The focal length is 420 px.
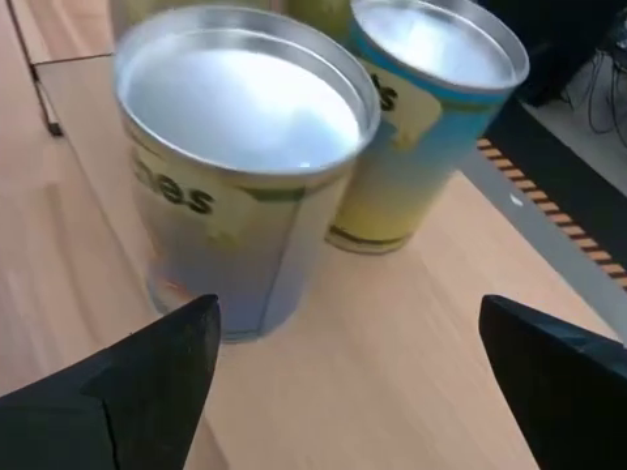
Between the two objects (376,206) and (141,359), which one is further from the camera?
(376,206)

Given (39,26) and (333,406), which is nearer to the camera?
(333,406)

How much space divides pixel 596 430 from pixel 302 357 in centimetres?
11.9

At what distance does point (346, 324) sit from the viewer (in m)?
0.188

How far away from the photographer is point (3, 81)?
280mm

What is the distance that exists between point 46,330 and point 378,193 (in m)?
0.166

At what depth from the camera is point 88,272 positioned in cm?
21.9

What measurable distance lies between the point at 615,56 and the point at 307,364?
2.538 m

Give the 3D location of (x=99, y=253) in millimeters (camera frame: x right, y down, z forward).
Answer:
(-114, 10, 227)

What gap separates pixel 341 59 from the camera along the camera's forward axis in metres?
0.128

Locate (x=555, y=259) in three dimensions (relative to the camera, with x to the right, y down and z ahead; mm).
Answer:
(866, 86, 1498)

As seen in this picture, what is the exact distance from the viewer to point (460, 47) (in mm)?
152

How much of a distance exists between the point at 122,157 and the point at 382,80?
139mm

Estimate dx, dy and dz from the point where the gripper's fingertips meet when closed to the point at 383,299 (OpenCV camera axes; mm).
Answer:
(22, 12, 91)

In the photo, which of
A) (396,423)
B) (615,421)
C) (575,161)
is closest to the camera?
(615,421)

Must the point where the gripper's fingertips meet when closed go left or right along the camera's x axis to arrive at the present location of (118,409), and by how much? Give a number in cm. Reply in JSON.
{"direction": "left", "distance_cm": 3.9}

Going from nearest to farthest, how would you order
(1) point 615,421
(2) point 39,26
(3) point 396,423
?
1. (1) point 615,421
2. (3) point 396,423
3. (2) point 39,26

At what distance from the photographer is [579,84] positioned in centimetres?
219.6

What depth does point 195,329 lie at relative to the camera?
8.7cm

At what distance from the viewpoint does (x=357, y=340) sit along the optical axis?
0.185 meters

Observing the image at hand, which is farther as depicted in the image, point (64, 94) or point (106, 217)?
point (64, 94)

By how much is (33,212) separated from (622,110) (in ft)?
9.101

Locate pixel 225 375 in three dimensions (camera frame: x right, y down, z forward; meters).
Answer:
(-0.034, 0.054, 0.163)

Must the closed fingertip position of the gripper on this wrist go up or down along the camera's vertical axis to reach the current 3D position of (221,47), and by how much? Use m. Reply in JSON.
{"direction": "up", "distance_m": 0.073}

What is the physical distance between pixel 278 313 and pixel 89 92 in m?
0.165

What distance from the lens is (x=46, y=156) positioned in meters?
0.254

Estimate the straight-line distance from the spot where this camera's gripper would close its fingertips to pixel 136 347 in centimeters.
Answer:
5.5
